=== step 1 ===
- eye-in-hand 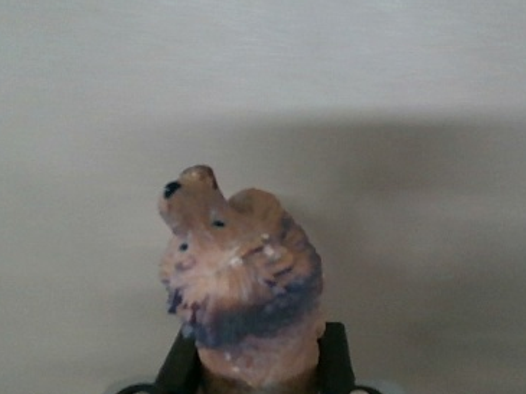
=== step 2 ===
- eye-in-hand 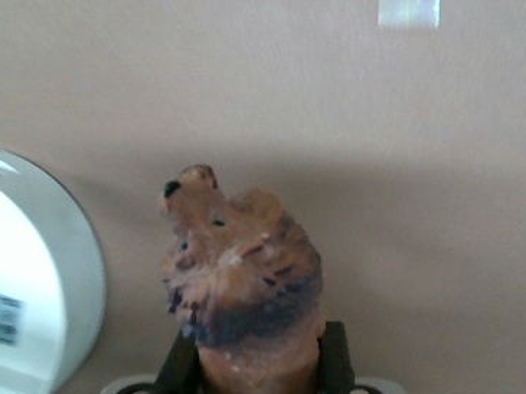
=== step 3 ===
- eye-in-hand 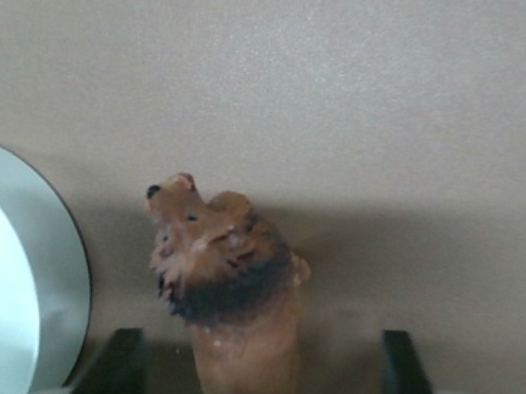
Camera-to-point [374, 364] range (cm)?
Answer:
Roughly 19.9cm.
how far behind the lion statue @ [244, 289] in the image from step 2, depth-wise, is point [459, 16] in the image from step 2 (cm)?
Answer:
By about 8.2cm.
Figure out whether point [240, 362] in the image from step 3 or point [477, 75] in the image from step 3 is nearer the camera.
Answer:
Point [240, 362] in the image from step 3 is closer to the camera.
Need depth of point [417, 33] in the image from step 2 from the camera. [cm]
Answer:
Roughly 21.0cm from the viewpoint.
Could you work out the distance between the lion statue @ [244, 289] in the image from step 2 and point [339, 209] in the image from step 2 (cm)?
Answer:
It comes to 10.9cm.
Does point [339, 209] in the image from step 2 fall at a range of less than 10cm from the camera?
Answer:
Nope
